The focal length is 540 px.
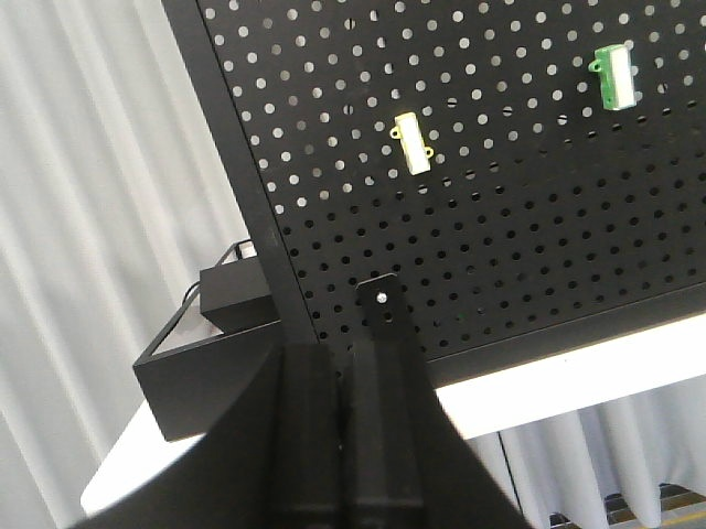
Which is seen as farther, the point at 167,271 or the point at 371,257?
the point at 167,271

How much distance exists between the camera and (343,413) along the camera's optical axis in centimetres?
9.0

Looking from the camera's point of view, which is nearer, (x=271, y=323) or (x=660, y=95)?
(x=660, y=95)

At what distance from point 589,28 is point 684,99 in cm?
7.8

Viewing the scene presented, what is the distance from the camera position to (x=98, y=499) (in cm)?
40.6

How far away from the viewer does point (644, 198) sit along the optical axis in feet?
1.191

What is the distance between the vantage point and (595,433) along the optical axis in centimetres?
120.8

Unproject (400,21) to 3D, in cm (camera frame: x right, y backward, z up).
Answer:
(3.6, -33.6, 13.5)

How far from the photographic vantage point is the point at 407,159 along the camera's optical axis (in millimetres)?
342

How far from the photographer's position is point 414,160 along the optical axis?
1.115 feet

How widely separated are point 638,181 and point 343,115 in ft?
0.647

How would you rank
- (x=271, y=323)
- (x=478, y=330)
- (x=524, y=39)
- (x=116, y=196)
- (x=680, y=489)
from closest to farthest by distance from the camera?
(x=524, y=39)
(x=478, y=330)
(x=271, y=323)
(x=116, y=196)
(x=680, y=489)

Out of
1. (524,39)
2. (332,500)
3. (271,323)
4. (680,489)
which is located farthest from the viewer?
(680,489)

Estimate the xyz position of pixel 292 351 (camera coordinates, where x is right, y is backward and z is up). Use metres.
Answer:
(-0.010, -0.109, -0.022)

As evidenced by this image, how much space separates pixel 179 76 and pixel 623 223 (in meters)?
1.007

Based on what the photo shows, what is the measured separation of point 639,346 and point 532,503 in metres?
0.971

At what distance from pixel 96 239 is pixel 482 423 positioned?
3.123ft

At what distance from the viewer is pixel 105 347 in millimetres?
1172

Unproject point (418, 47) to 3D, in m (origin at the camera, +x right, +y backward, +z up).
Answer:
(0.048, -0.339, 0.120)

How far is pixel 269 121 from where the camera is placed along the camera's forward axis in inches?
13.81

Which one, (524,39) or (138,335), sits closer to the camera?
(524,39)

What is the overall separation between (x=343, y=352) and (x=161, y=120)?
883 mm

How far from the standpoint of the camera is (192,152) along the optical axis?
116.8 cm
